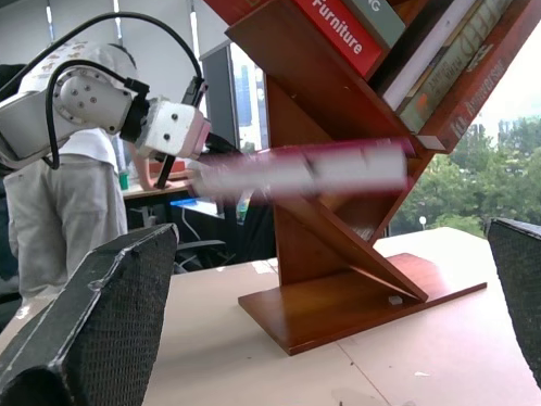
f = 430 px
1. Checking: how far is the spot at pixel 297,93 from my camera right now (m)? Roughly is fine.
It's 0.53 m away.
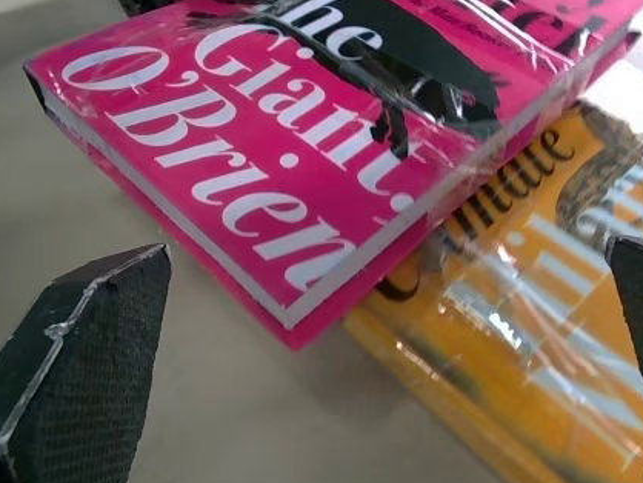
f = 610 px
2. Checking: how far is the spot at pixel 625,166 from my camera right now (m)? Roughly is fine.
It's 0.25 m away.
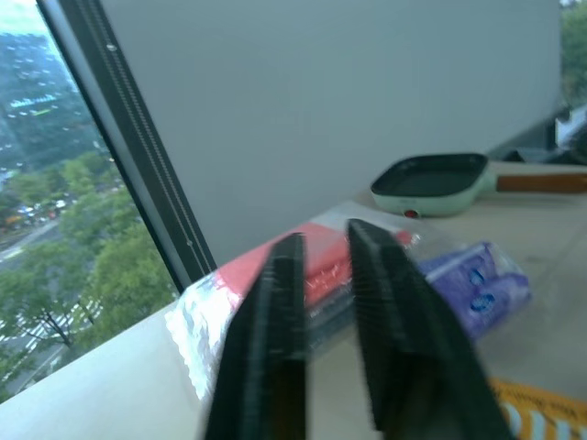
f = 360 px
3. Checking: how far is the spot at pixel 262,269 from my camera right now (m)? Roughly is fine.
It's 0.08 m away.
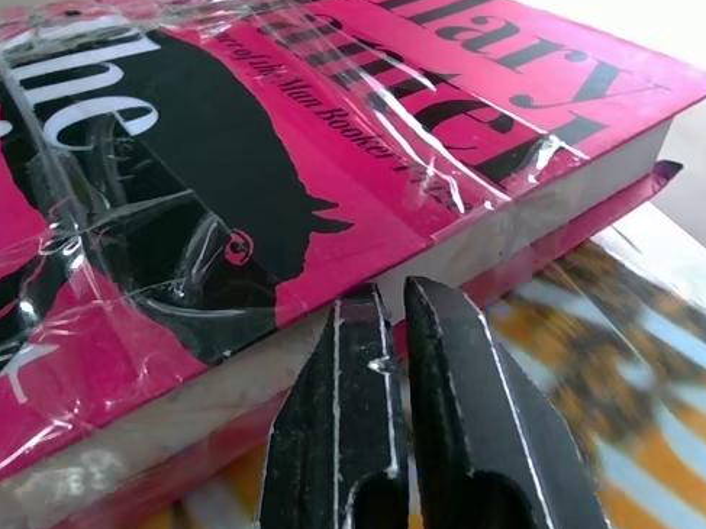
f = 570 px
4. Checking: how far is the spot at pixel 165,207 from my camera right now (m)? Roughly is fine.
It's 0.11 m away.
